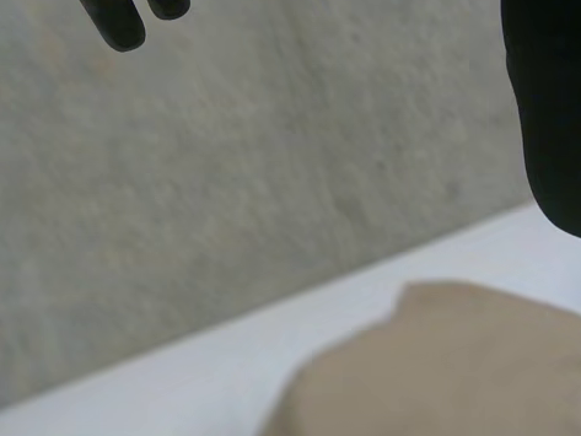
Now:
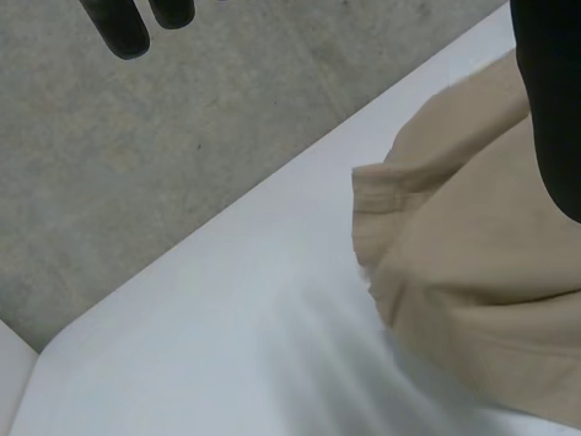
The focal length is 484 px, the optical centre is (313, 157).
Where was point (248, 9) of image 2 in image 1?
[287, 146]
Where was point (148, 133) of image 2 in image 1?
[153, 236]
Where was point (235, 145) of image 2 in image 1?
[233, 271]
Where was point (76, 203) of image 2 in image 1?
[59, 286]
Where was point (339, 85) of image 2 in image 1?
[352, 239]
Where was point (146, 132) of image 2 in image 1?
[152, 235]
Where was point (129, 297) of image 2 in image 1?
[74, 404]
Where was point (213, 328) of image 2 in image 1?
out of view
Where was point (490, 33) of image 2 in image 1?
[511, 233]
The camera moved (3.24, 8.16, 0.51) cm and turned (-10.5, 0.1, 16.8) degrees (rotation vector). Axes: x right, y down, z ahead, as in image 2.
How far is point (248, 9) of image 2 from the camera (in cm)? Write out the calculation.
Match in image 1: (287, 146)
Lens distortion: small
Corrected for the turn = (287, 146) rotated by (10.5, -0.1, -16.8) degrees = (270, 66)
Parallax in y = 66 - 9 = 57 px
Pixels from centre = 66 - 157 = -91 px
Depth = (focal length * move down - pixels from centre * move ahead) / parallax = (484 * 8.16 - (-91) * 0.51) / 57 = (3949.44 - (-46.41)) / 57 = 3995.85 / 57 = 70.1 cm
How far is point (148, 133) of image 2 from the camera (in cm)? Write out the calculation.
Match in image 1: (153, 236)
Lens distortion: small
Corrected for the turn = (153, 236) rotated by (10.5, -0.1, -16.8) degrees = (172, 190)
Parallax in y = 190 - 133 = 57 px
Pixels from centre = 190 - 157 = 33 px
Depth = (focal length * move down - pixels from centre * move ahead) / parallax = (484 * 8.16 - 33 * 0.51) / 57 = (3949.44 - 16.83) / 57 = 3932.61 / 57 = 69.0 cm
